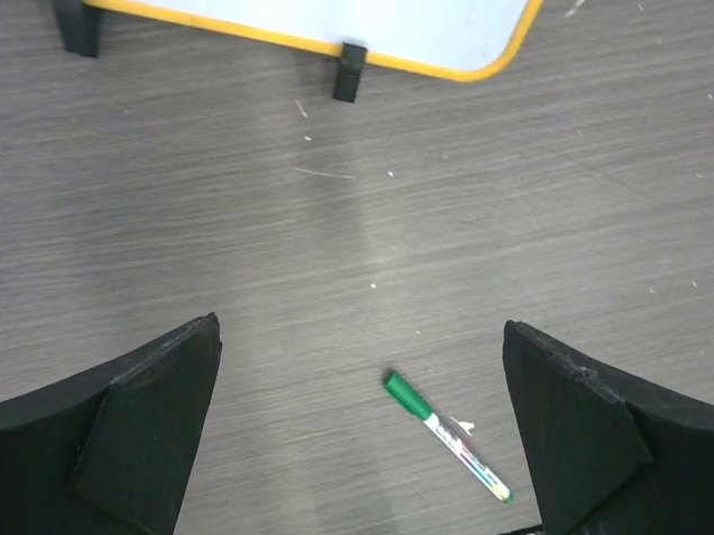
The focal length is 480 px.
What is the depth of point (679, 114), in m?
0.323
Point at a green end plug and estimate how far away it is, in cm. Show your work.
Position in the image: (398, 389)
Opposite edges: (387, 377), (427, 417)
Apparent span = sqrt((427 - 387)^2 + (417 - 377)^2) = 57 px
Physical span ≈ 4.1 cm
Depth = focal length * physical span / apparent span = 480 * 4.1 / 57 = 34.5 cm
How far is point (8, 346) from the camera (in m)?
0.295
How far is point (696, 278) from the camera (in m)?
0.351
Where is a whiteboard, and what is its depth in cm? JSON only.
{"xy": [452, 39], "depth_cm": 24.5}
